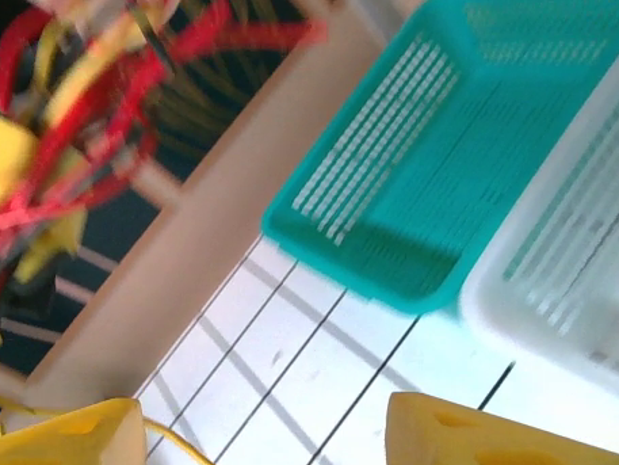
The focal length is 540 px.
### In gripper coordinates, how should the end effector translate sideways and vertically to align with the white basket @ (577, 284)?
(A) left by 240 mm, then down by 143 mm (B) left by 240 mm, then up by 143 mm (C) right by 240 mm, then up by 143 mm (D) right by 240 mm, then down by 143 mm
D

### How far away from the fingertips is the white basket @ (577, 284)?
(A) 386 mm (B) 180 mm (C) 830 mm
A

